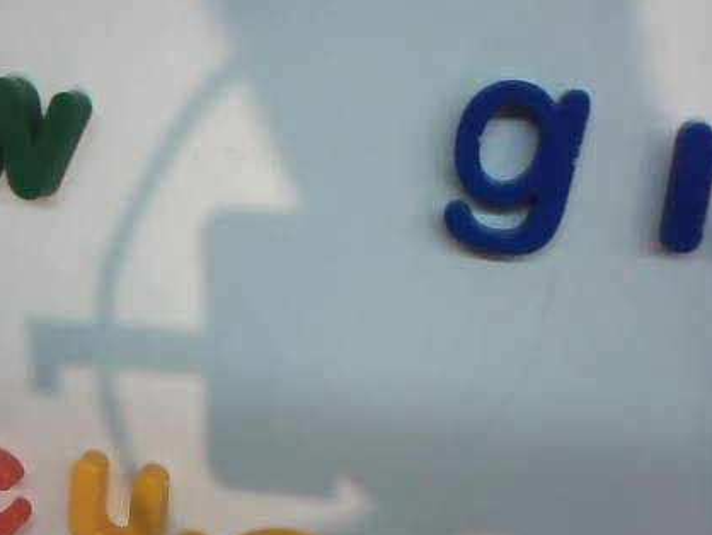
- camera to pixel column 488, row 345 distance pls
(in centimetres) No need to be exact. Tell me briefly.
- It's about 16 cm away.
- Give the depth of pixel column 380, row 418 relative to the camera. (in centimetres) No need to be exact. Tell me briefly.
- Close to 17 cm.
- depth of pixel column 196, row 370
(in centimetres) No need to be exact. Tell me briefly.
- Estimated at 17 cm.
